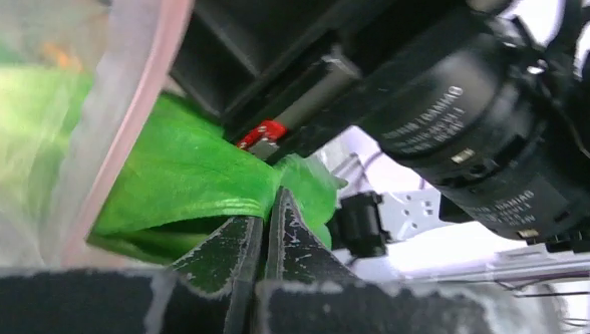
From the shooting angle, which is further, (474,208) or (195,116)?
(474,208)

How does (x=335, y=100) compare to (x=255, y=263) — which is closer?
(x=255, y=263)

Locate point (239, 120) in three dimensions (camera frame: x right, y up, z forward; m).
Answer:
(-0.018, 0.015, 0.140)

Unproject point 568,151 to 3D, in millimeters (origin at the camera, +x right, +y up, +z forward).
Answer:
(97, 5, 153)

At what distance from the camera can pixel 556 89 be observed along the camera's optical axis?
143 mm

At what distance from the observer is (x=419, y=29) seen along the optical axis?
10.5 cm

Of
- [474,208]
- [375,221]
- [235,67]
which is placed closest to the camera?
[235,67]

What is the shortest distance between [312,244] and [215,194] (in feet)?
0.144

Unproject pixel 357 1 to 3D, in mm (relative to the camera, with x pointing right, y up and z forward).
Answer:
(16, 43, 110)

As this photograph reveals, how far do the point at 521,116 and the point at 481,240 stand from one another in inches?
31.00

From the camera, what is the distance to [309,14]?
0.120 meters

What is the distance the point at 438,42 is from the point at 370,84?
2.1 cm

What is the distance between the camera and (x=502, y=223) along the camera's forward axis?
172 mm

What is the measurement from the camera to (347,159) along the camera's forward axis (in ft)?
2.876

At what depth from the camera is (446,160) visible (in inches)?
5.78

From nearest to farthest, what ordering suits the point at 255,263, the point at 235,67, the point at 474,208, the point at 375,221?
1. the point at 255,263
2. the point at 235,67
3. the point at 474,208
4. the point at 375,221

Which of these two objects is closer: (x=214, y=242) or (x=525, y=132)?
(x=214, y=242)

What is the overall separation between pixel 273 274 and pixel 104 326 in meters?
0.049

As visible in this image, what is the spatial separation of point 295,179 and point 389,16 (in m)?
0.070

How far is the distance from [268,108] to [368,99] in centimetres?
3.0

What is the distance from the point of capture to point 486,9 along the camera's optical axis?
0.308 feet

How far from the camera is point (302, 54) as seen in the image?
4.85 inches

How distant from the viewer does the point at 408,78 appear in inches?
4.49
